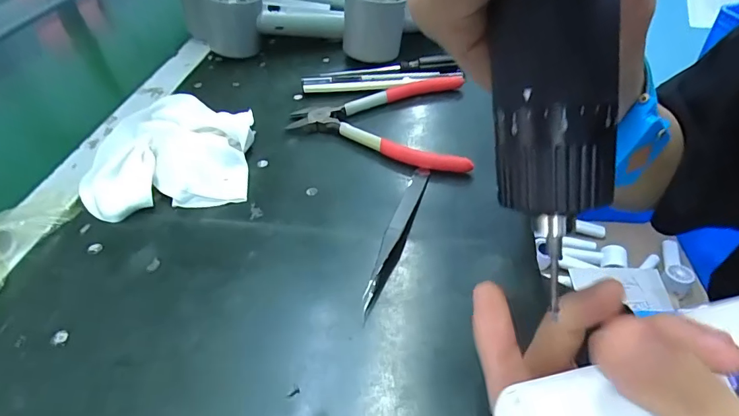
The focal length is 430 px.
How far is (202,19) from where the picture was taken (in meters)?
0.448

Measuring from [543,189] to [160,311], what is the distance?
0.205m

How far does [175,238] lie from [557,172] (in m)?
0.231

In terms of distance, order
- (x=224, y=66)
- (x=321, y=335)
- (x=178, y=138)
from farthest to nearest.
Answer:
(x=224, y=66)
(x=178, y=138)
(x=321, y=335)

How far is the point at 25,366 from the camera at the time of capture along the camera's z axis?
0.698ft

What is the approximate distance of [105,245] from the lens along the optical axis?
268 mm

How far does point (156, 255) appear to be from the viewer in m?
0.259

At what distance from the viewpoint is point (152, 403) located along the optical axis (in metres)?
0.196

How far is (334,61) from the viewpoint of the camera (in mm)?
432

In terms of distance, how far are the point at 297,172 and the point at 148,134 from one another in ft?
0.355

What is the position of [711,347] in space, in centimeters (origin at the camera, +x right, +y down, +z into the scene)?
(10.9, 4.4, 13.6)

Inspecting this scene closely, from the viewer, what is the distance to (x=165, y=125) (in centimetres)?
30.8

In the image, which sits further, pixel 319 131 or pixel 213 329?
pixel 319 131

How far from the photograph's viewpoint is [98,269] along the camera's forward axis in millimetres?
255

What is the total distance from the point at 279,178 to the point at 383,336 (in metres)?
0.147

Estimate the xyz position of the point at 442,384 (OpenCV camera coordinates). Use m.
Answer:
(0.033, 0.080, 0.194)

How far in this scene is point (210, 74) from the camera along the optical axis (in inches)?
16.50

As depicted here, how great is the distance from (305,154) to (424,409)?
0.200 meters

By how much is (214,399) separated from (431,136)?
0.254 m

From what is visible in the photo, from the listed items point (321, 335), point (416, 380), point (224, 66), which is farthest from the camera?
point (224, 66)

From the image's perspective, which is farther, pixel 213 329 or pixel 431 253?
pixel 431 253

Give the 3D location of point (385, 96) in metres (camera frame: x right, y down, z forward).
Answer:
(0.013, -0.094, 0.363)

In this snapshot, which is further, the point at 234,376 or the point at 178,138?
the point at 178,138
